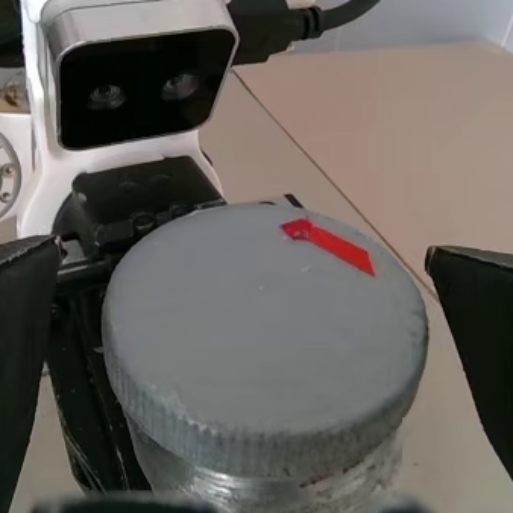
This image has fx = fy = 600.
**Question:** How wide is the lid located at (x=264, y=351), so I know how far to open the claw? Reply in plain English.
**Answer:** Width-wise, the lid located at (x=264, y=351) comes in at 4.8 centimetres.

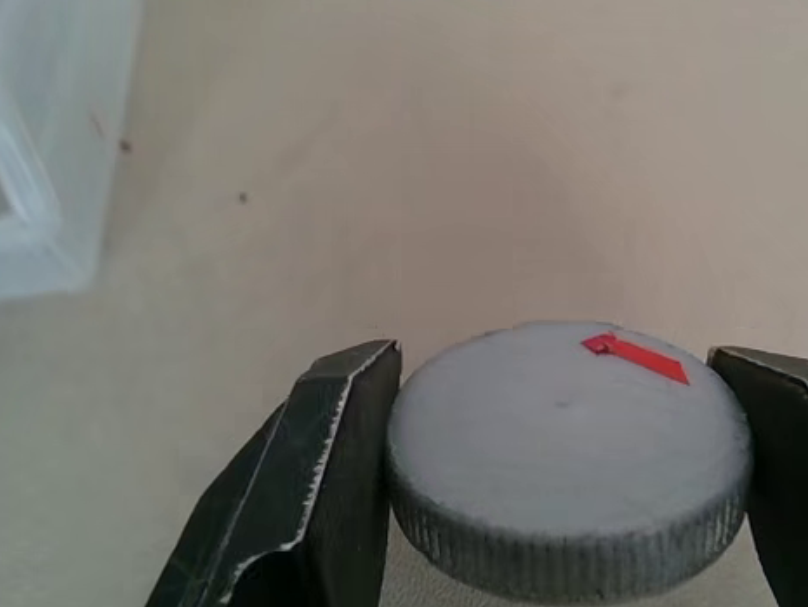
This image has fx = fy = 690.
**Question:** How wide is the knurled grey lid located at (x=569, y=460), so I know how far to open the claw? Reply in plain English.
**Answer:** Width-wise, the knurled grey lid located at (x=569, y=460) comes in at 4.2 centimetres.

